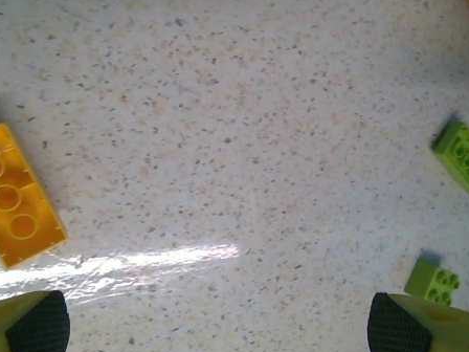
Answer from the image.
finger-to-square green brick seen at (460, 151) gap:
31 centimetres.
